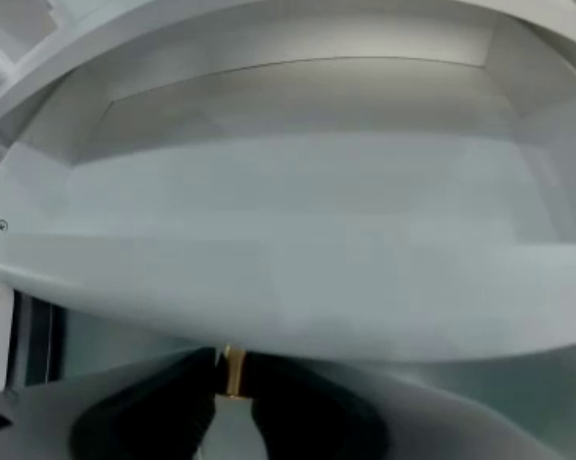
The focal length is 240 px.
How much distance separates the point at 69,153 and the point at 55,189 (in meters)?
0.050

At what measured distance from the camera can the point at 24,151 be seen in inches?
5.91

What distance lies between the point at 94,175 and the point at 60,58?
0.471 feet

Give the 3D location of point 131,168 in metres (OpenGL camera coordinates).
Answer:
(-0.150, 0.062, -0.192)

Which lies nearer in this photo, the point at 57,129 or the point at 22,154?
the point at 22,154

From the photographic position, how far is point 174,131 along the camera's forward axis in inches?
7.83

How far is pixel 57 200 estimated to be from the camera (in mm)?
195

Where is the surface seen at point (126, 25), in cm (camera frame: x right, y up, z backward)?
(-7.7, 10.9, -8.1)

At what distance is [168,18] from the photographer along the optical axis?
0.272ft

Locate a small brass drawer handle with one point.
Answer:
(233, 369)

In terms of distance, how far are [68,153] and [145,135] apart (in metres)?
0.118

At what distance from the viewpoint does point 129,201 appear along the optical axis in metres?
0.175

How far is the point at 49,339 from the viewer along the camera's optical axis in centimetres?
62.1

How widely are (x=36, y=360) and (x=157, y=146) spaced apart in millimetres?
1117

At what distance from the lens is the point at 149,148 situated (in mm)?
199

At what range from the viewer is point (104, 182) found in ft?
0.626
